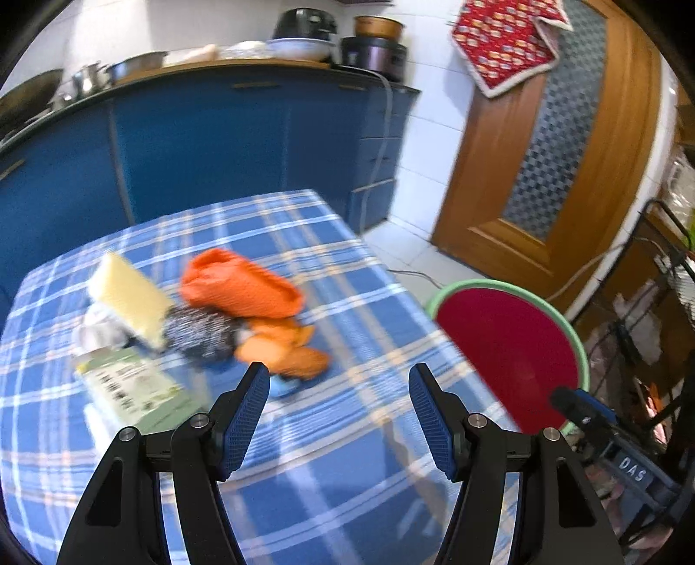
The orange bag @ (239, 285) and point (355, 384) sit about 11 centimetres from each other.
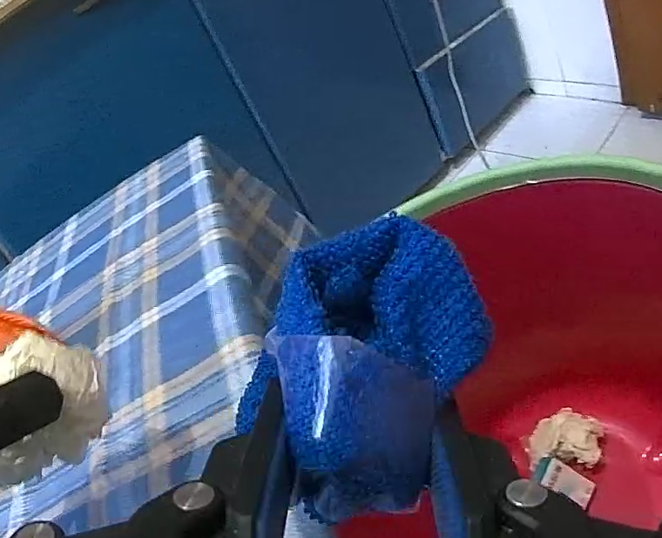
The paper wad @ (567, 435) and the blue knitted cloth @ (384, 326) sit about 33 centimetres from each other.
